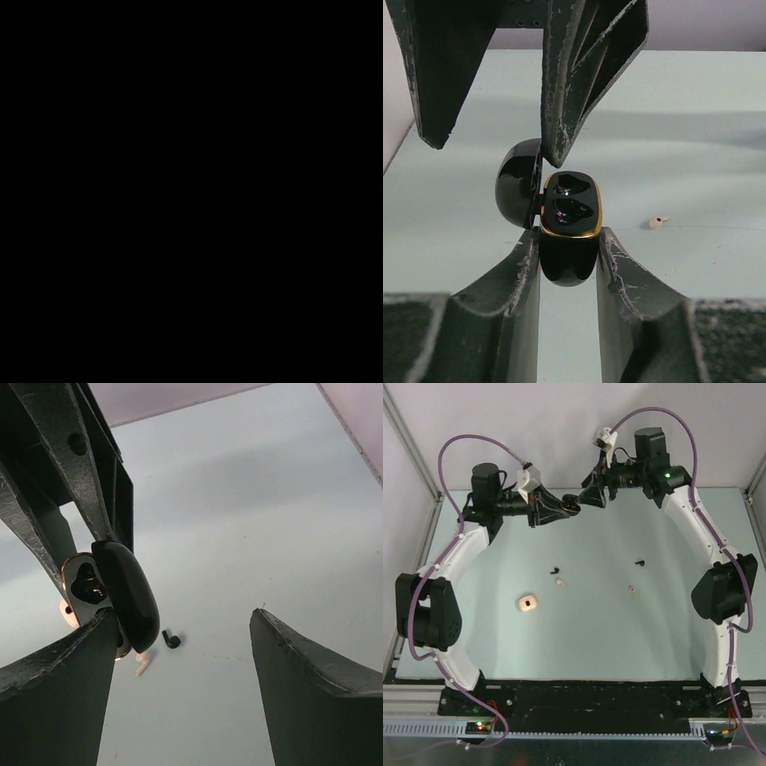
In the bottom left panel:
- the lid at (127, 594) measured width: 17 mm.
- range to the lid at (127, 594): 143 mm.
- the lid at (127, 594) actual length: 48 mm.
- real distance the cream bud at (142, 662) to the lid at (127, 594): 326 mm.
